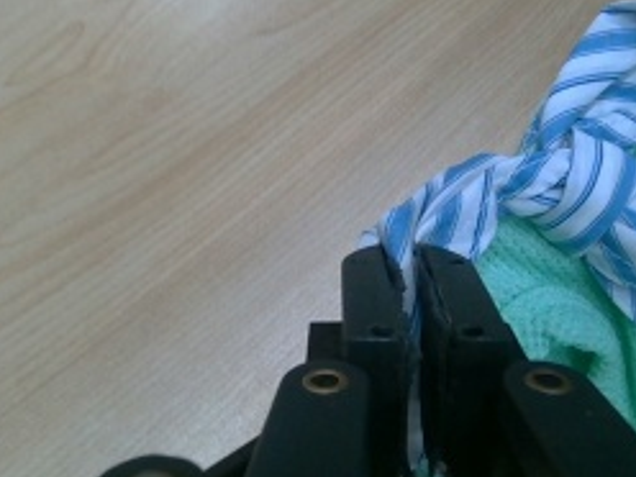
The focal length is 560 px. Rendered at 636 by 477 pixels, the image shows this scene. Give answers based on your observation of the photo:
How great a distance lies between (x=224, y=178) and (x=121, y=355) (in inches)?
2.52

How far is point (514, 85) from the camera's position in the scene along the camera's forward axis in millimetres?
202

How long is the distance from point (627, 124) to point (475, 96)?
0.262 feet

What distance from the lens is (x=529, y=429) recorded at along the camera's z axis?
0.192ft

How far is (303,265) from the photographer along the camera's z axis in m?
0.174

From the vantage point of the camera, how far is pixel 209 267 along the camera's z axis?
173mm

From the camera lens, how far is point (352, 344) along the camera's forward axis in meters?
0.076

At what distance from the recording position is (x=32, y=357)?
16.2 centimetres

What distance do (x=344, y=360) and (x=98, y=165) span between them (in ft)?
0.460

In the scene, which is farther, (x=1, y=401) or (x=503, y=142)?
(x=503, y=142)

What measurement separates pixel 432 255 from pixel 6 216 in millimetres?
150

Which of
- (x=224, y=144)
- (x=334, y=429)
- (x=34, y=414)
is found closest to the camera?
(x=334, y=429)

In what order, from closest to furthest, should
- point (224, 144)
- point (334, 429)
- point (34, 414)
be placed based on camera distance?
1. point (334, 429)
2. point (34, 414)
3. point (224, 144)

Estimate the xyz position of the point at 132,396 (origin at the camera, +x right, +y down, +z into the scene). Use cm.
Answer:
(-5.2, 4.5, 15.8)

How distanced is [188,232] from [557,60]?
0.488ft

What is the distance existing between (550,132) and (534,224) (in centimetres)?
3.0

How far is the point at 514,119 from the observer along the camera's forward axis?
0.196m

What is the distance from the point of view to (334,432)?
0.202 feet

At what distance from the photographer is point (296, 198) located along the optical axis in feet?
0.601

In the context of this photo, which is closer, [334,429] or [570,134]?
[334,429]

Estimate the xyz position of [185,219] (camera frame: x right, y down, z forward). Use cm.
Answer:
(-4.2, -0.6, 18.0)

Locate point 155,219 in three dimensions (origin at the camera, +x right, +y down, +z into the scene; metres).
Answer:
(-0.051, -0.006, 0.180)
